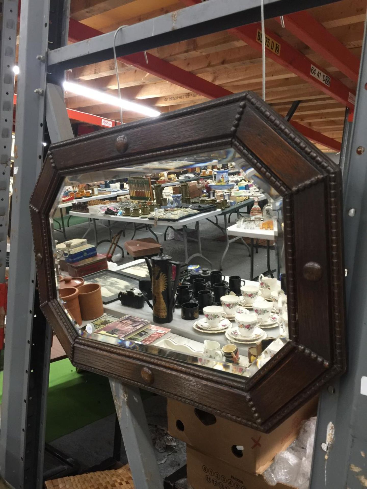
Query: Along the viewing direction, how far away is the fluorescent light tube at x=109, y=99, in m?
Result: 4.71 metres
